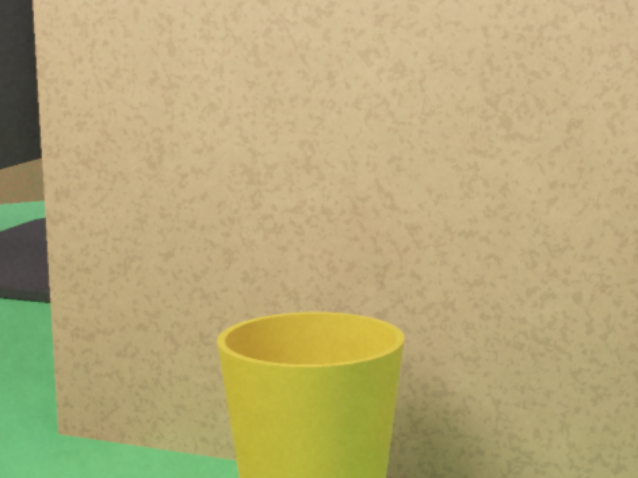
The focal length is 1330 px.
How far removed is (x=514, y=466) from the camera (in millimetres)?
586

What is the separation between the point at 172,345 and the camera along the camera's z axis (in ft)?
2.11

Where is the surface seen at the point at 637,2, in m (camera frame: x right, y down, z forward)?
(0.126, -0.094, 0.523)

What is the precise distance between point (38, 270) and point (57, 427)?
302 millimetres

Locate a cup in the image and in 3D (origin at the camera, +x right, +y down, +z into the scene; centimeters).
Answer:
(312,432), at (-0.3, 7.3, 50.6)

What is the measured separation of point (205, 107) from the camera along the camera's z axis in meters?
0.61

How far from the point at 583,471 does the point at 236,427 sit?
0.515 feet

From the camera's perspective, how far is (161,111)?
618mm

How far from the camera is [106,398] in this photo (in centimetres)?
66.4

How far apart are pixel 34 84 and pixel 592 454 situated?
22.20 inches

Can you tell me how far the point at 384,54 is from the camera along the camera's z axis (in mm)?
570

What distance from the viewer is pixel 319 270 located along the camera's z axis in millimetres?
603

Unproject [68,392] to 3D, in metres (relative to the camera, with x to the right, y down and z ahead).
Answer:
(-0.125, 0.076, 0.673)

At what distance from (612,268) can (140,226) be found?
22.5 cm

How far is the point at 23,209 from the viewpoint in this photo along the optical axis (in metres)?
1.25
